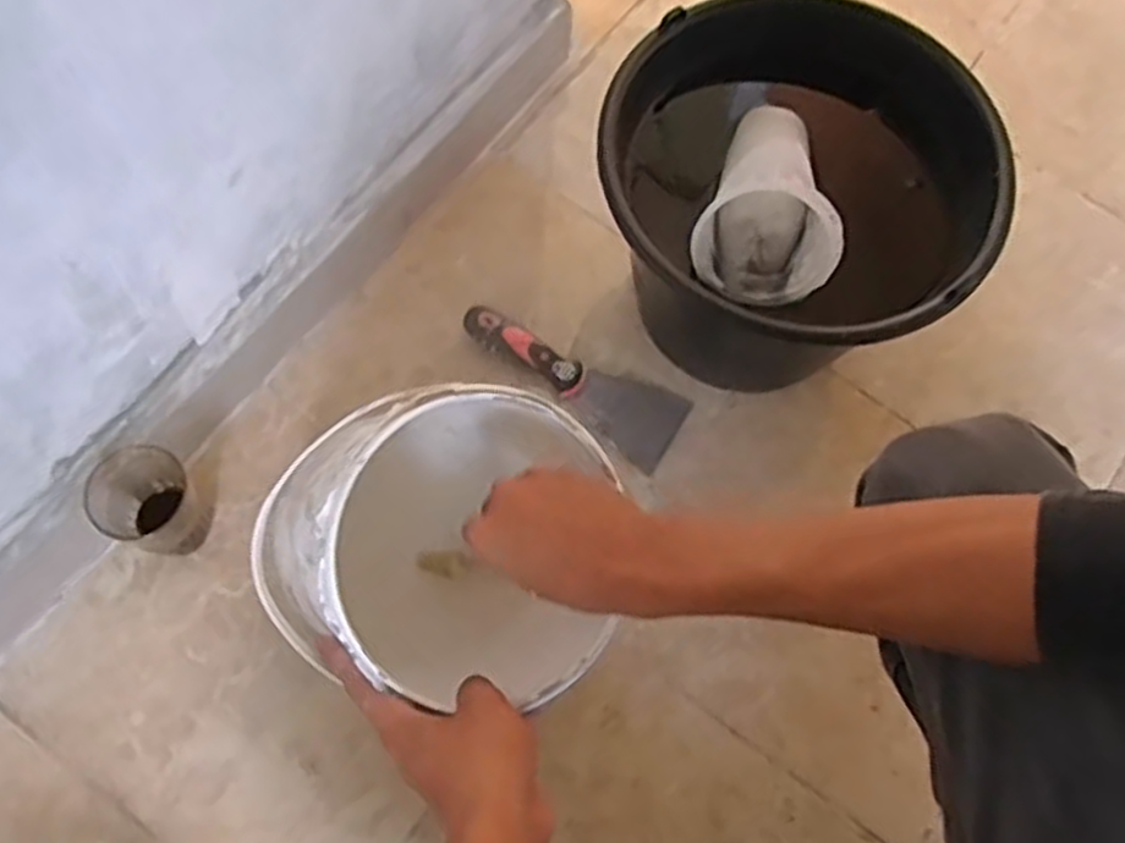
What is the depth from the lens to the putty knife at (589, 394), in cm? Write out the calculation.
Opposite edges: (464, 315), (674, 442)
Physical size across the line of sight ~ 20.2 cm
Apparent size = sqrt((674 - 464)**2 + (442 - 315)**2) = 245 px
Focal length ~ 920 px
Depth = focal length * physical size / apparent size = 920 * 20.2 / 245 = 75.9 cm
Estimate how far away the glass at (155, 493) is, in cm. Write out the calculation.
Opposite edges: (82, 501), (212, 502)
Physical size across the line of sight ~ 9.4 cm
Apparent size = sqrt((212 - 82)**2 + (502 - 501)**2) = 130 px
Depth = focal length * physical size / apparent size = 920 * 9.4 / 130 = 66.5 cm
